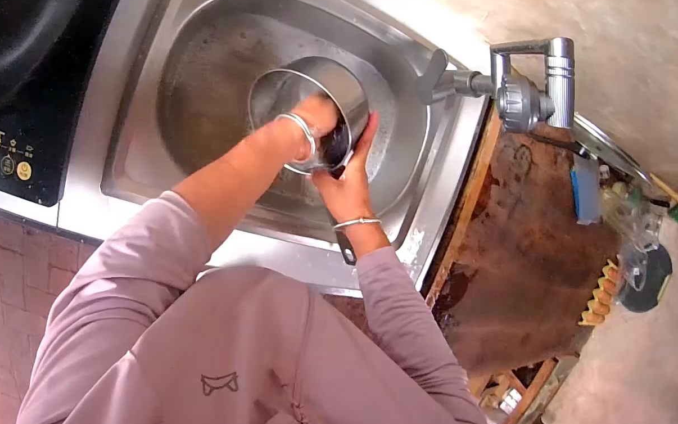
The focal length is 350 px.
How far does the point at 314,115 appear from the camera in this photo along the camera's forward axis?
35.9 cm

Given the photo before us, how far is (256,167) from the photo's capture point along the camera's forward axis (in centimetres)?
31.4

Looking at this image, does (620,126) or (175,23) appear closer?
(175,23)

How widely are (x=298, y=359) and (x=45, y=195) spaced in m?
0.328

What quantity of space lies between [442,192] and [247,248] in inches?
13.34

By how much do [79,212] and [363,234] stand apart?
367mm

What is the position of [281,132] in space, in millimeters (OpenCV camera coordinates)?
(-58, -79, 338)

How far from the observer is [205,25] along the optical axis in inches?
17.50

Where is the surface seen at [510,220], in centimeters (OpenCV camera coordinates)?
(38.4, 2.3, 71.0)

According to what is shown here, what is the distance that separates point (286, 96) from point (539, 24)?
39.5 centimetres

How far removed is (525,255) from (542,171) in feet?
0.709

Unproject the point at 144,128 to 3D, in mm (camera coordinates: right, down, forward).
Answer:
(-232, -97, 357)

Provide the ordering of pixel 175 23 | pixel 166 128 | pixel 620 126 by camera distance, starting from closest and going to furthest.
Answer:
pixel 175 23 → pixel 166 128 → pixel 620 126

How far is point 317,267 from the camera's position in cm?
51.3

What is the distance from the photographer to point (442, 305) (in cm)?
69.1

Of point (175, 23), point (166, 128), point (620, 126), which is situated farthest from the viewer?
point (620, 126)

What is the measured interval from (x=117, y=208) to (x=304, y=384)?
30.9 centimetres

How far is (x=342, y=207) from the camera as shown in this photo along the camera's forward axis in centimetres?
39.8

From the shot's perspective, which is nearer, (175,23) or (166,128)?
(175,23)

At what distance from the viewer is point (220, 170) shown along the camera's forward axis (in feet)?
0.962

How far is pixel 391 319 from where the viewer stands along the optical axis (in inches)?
14.40

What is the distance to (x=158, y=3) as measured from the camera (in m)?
0.317
